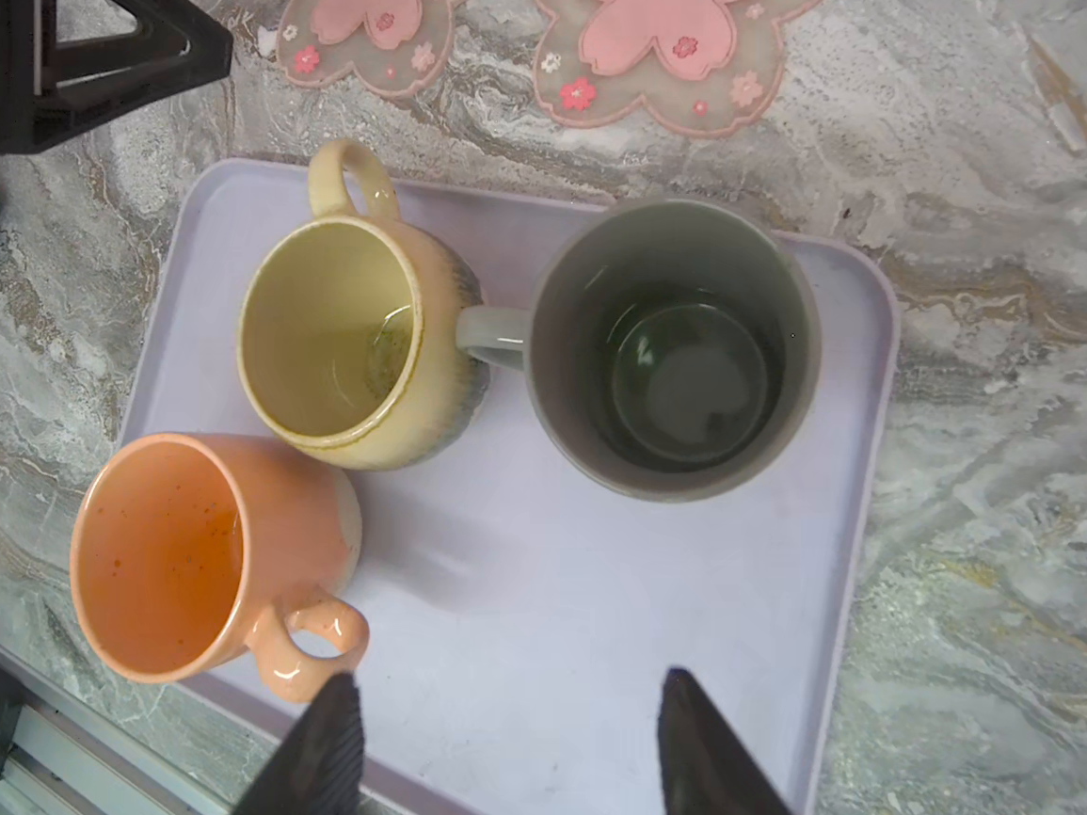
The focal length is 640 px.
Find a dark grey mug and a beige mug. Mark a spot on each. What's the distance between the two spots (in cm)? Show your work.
Dark grey mug: pixel (665, 338), depth: about 27.9 cm
Beige mug: pixel (364, 385), depth: about 31.0 cm
Difference in the image plane: about 14.0 cm
Depth difference = 31.0 - 27.9 = 3.1 cm
Distance = sqrt(difference in the image plane^2 + depth difference^2) = sqrt(14.0^2 + 3.1^2) = 14.3 cm
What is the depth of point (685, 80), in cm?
30.4
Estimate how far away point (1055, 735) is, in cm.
22.5
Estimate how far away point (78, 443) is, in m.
0.404
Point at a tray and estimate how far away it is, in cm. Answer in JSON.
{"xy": [534, 588], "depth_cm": 29.1}
